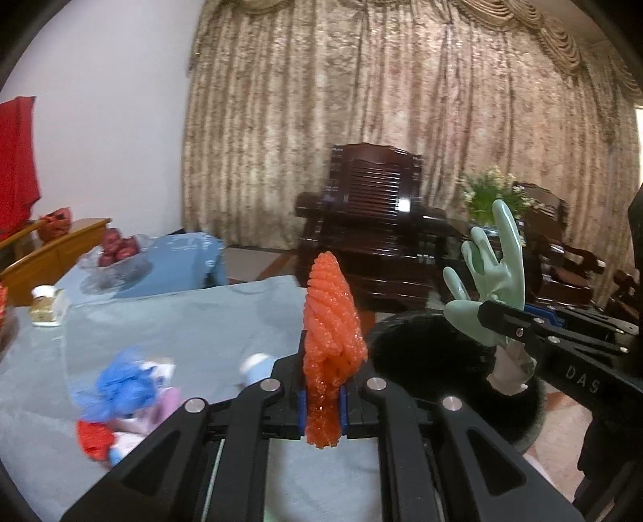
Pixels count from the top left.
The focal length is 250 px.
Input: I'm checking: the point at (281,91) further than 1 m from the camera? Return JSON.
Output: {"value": true}
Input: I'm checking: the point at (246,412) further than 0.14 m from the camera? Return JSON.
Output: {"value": false}
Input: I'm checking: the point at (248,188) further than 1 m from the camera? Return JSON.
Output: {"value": true}
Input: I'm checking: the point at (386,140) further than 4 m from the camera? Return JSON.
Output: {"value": false}
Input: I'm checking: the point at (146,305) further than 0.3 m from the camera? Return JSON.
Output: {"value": true}
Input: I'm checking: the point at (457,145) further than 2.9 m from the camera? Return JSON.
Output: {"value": false}
